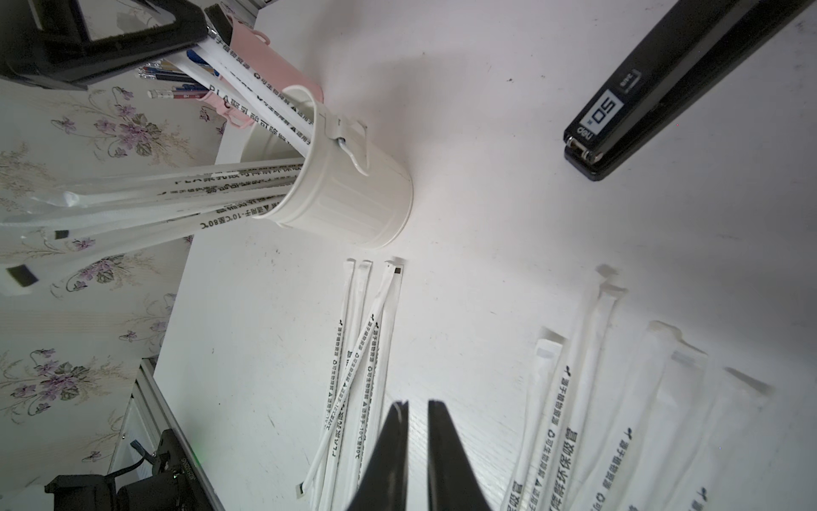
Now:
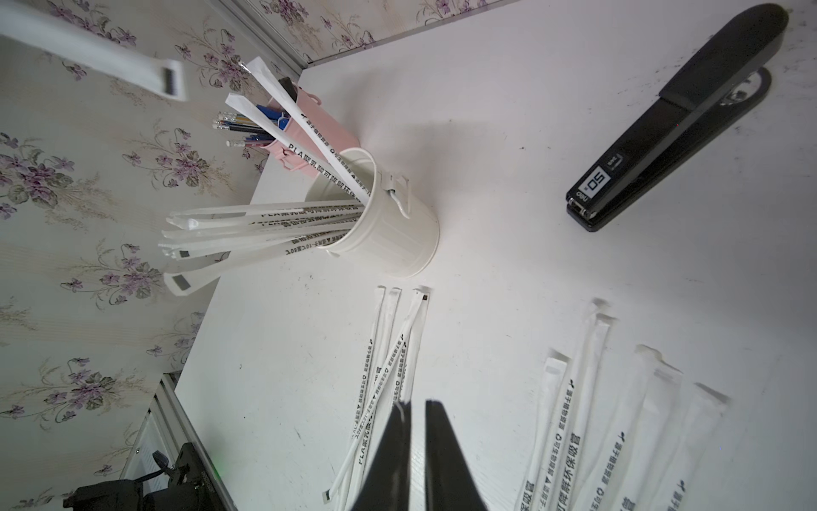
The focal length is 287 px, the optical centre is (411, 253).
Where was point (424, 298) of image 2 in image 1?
[397, 271]
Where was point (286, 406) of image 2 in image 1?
[259, 393]
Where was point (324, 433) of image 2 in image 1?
[297, 421]
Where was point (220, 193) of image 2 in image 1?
[179, 162]
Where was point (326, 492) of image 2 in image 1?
[300, 484]
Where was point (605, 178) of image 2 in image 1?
[616, 105]
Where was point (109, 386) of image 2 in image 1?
[83, 375]
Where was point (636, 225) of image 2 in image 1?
[654, 169]
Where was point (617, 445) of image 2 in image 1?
[622, 443]
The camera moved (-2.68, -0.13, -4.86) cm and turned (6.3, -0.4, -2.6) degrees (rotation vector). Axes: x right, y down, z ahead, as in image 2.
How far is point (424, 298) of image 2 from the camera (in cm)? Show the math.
Same point in image 1: (397, 271)
Lens distortion: small
Without the rotation = (397, 271) rotated by (-6.3, 0.4, 2.6) degrees = (397, 302)
Parallax in x = 397 - 424 = -27 px
Pixels from centre = 397 - 411 = -14 px
Depth = (focal length · move right - pixels from centre · move ahead) / parallax = (287 · (-2.68) - (-14) · (-4.86)) / (-27) = (-769.16 - 68.04) / (-27) = -837.2 / (-27) = 31.0 cm
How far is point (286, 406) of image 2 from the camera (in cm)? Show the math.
Same point in image 1: (259, 393)
Lens distortion: small, but non-square pixels can throw off triangulation
Estimated depth ≈ 38.8 cm
